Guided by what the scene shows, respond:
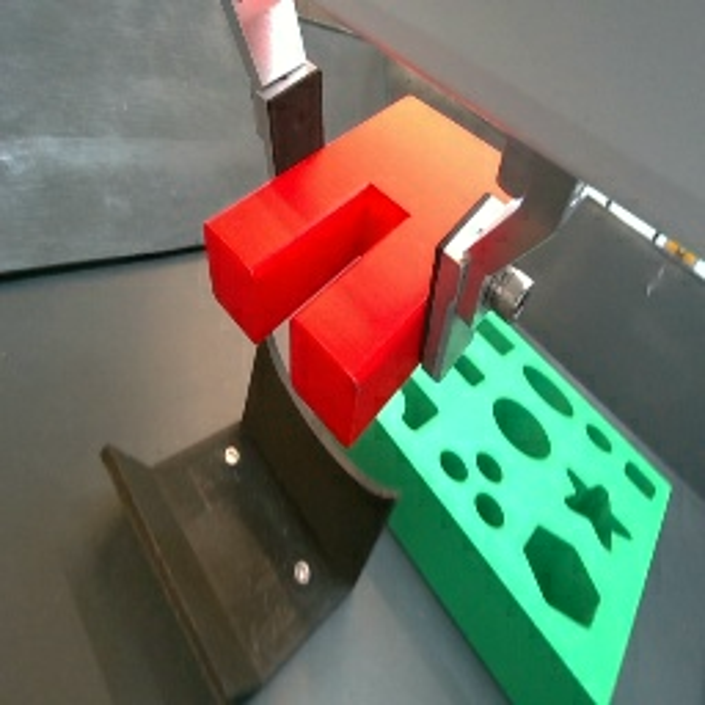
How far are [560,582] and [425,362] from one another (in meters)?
0.238

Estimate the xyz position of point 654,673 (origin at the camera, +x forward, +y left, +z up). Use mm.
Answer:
(315, -228, -178)

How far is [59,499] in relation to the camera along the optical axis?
0.243 metres

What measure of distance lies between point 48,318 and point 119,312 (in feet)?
0.159

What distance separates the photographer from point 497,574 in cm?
25.5

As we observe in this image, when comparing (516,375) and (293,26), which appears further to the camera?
(516,375)

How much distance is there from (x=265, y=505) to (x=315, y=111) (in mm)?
193

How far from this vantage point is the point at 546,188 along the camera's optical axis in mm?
96

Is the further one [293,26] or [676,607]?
[676,607]

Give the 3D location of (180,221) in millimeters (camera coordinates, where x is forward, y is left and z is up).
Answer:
(415, 159, 95)

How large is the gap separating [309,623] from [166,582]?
0.276 ft

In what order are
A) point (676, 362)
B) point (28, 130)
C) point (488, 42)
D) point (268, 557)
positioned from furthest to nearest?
point (676, 362) > point (28, 130) > point (268, 557) > point (488, 42)

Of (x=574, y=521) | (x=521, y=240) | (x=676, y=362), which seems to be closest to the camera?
(x=521, y=240)

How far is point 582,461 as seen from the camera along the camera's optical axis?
1.169 ft

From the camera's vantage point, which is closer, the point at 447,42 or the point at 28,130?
the point at 447,42

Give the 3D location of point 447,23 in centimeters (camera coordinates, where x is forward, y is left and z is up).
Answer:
(7.3, -1.8, 4.2)

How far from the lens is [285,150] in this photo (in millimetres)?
152

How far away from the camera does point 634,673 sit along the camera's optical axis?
0.309 metres

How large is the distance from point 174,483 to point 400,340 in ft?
0.658

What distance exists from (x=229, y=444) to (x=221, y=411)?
31 millimetres

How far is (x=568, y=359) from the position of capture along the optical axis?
21.88 inches

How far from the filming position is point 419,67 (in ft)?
0.262

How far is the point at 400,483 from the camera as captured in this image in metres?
0.295
